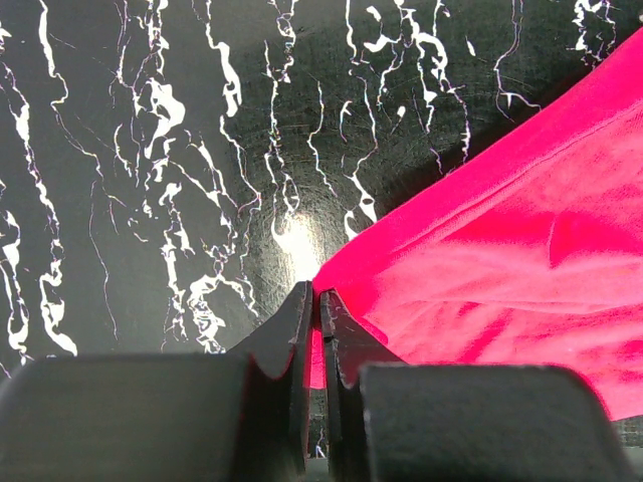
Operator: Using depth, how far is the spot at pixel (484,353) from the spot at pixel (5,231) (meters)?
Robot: 0.395
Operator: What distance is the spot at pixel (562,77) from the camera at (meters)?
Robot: 0.251
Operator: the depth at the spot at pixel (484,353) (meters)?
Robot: 0.271
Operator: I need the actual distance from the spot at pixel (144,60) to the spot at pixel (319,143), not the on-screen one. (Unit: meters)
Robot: 0.148
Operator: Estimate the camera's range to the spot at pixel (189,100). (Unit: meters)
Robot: 0.289
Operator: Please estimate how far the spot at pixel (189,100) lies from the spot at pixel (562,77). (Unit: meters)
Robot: 0.257
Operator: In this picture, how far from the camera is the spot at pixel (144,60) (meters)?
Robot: 0.290
